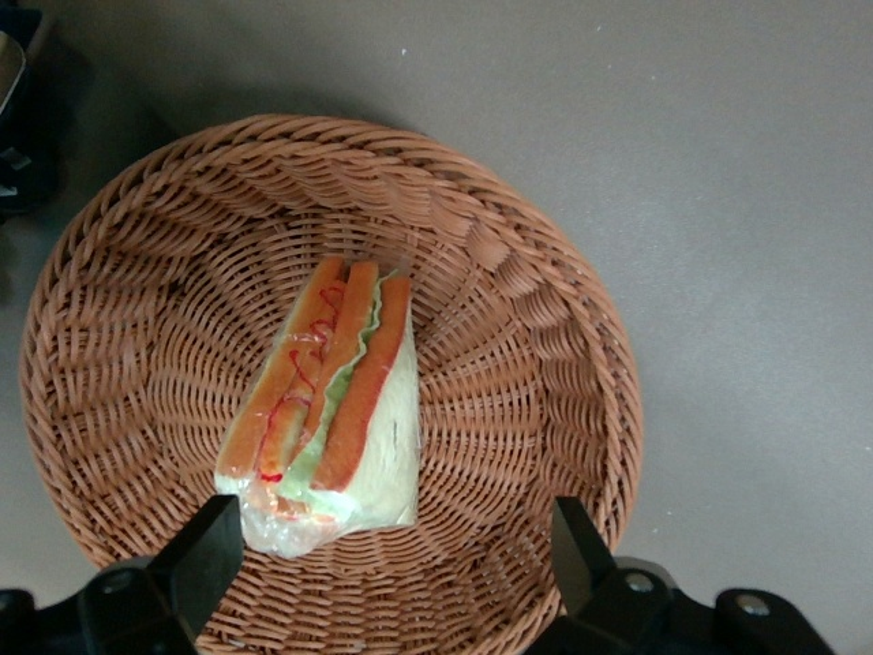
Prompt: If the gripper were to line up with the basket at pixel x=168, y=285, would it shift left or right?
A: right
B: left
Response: B

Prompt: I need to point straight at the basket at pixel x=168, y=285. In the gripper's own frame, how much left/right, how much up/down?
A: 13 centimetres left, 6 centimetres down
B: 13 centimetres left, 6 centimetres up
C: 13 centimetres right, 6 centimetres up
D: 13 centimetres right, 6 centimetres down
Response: B

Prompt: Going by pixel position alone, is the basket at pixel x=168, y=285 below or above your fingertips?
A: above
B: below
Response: A

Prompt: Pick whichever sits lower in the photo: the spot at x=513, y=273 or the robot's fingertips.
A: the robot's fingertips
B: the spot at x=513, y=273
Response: A

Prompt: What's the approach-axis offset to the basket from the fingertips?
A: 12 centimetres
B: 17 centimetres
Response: A

